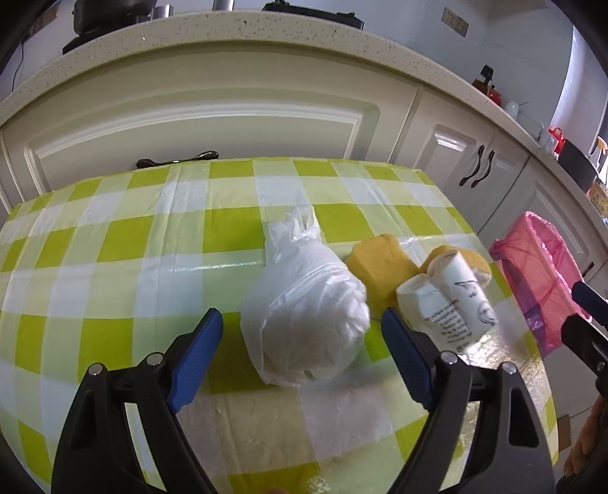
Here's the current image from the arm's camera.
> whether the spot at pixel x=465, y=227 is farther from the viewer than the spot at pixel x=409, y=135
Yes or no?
No
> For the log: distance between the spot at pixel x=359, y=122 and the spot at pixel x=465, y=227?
232 mm
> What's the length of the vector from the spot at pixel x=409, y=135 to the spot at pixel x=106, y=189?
489 mm
